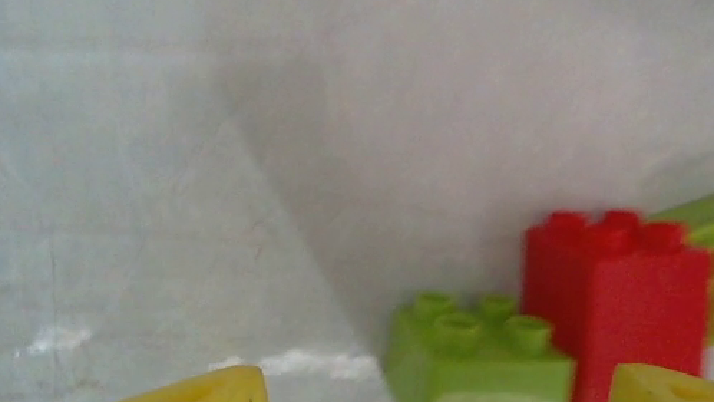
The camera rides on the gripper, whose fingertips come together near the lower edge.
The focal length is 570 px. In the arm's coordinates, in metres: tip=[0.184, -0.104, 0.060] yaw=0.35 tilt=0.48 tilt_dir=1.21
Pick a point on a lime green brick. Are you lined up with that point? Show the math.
Lime green brick: at (478, 369)
Spot straight below the gripper: (396, 339)
Error right in the image ≈ 0.013 m
Error up in the image ≈ -0.004 m
Image right, in the arm's axes = (cos(yaw), sin(yaw)) = (cos(0.35), sin(0.35)) = (0.939, 0.343)
Image up, in the arm's axes = (-sin(yaw), cos(yaw)) = (-0.343, 0.939)
Move = error right × image right + error up × image up = 0.013 × (0.939, 0.343) + (-0.004) × (-0.343, 0.939) = (0.014, 0.001) m
Goal = tip + move = (0.184, -0.104) + (0.014, 0.001) = (0.198, -0.103) m
Distance to move = √(0.014² + 0.001²) = 0.014 m
Lined up (within 0.02 m)? 0.014 < 0.02, so yes
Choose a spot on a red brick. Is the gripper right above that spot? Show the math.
Red brick: at (618, 316)
Spot straight below the gripper: (396, 339)
Error right in the image ≈ 0.044 m
Error up in the image ≈ 0.004 m
Image right, in the arm's axes = (cos(yaw), sin(yaw)) = (cos(0.35), sin(0.35)) = (0.939, 0.343)
Image up, in the arm's axes = (-sin(yaw), cos(yaw)) = (-0.343, 0.939)
Move = error right × image right + error up × image up = 0.044 × (0.939, 0.343) + 0.004 × (-0.343, 0.939) = (0.040, 0.019) m
Goal = tip + move = (0.184, -0.104) + (0.040, 0.019) = (0.224, -0.085) m
Distance to move = √(0.040² + 0.019²) = 0.044 m
Lined up (within 0.02 m)? 0.044 ≥ 0.02, so no
